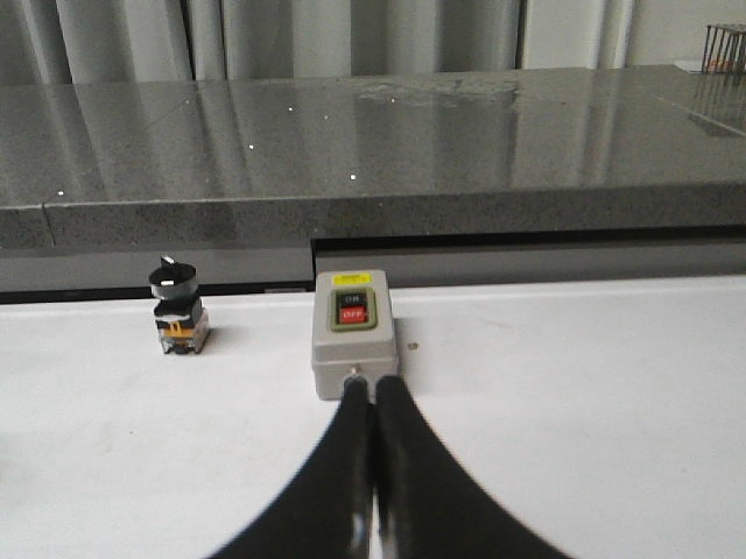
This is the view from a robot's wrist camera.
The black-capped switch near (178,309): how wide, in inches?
1.4

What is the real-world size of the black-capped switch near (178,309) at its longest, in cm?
7.5

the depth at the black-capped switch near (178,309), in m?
0.436

